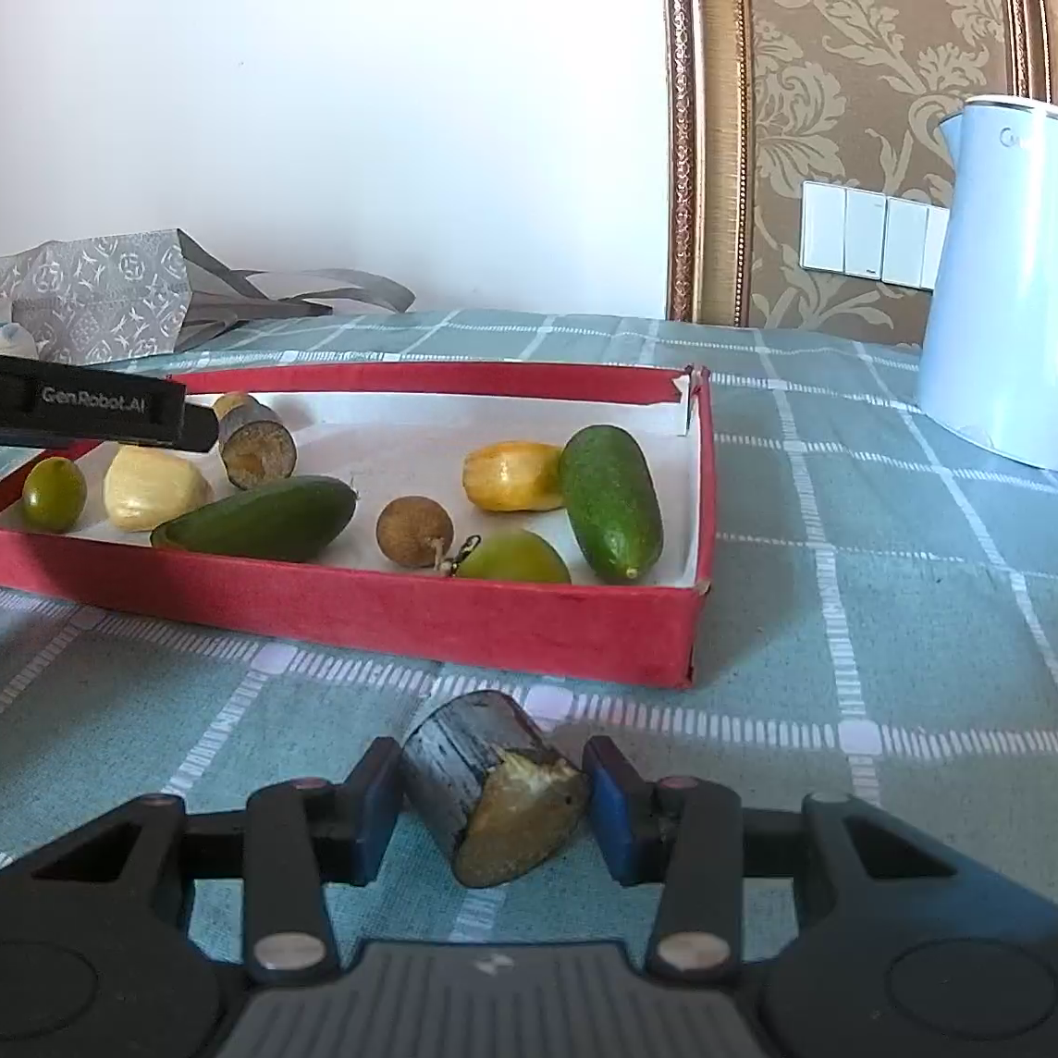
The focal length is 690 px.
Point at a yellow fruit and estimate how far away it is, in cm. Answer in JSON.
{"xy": [504, 477], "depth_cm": 26.5}
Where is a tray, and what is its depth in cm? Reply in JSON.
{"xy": [386, 427], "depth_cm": 35.9}
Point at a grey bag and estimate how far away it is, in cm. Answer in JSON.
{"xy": [129, 294], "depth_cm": 53.4}
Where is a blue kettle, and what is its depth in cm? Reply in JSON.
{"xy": [1028, 369], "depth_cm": 31.0}
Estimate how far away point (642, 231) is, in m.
0.681
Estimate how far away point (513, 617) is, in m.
0.186
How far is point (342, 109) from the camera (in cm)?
67.0
